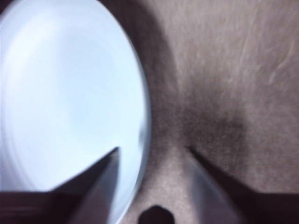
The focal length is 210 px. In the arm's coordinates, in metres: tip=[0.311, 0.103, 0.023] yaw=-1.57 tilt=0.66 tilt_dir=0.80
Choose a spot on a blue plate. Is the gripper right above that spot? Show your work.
Blue plate: at (70, 93)
Spot straight below the gripper: (166, 149)
Error right in the picture ~ -0.093 m
Error up in the picture ~ 0.046 m
Picture right, in the arm's axes = (cos(yaw), sin(yaw)) = (cos(-1.57), sin(-1.57)) = (0.001, -1.000)
Picture up, in the arm's axes = (-sin(yaw), cos(yaw)) = (1.000, 0.001)
Move = error right * picture right + error up * picture up = -0.093 * (0.001, -1.000) + 0.046 * (1.000, 0.001) = (0.046, 0.093) m
Goal = tip + move = (0.311, 0.103) + (0.046, 0.093) = (0.357, 0.196) m
Distance to move = sqrt(0.046**2 + 0.093**2) = 0.104 m
Lined up (within 0.02 m)? 0.104 >= 0.02, so no
